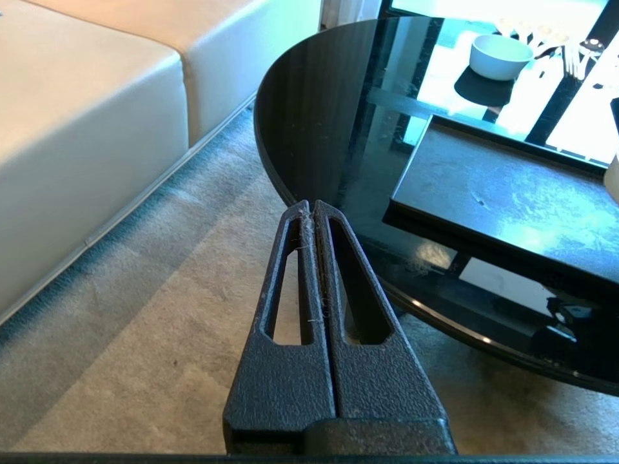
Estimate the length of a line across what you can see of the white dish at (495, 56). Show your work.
Real size ≈ 10.5 cm
Edges: (471, 50), (525, 65)
Apparent size = √((525 - 471)² + (65 - 50)²) = 56 px
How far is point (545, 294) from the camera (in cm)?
47.2
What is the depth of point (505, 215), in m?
0.553
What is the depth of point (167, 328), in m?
0.921
